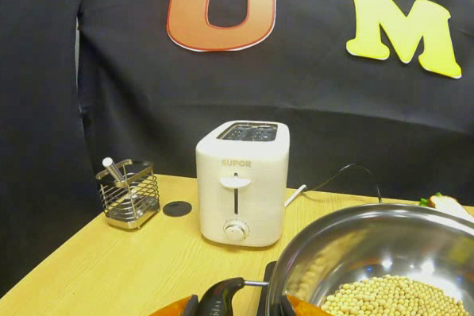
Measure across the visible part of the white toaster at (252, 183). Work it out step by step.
Physical span ≈ 11.1 cm
Edges: (197, 180), (286, 185)
Span in pixels = √((286 − 197)² + (185 − 180)²) = 89 px
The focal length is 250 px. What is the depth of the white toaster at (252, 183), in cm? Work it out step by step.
Depth = focal length × physical span ÷ span in pixels = 250 × 11.1 ÷ 89 = 31.2 cm
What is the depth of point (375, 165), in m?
0.568
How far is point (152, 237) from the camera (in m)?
0.354
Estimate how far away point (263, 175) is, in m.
0.297
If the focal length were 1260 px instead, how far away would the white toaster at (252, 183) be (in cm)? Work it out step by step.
Depth = focal length × physical span ÷ span in pixels = 1260 × 11.1 ÷ 89 = 157.1 cm
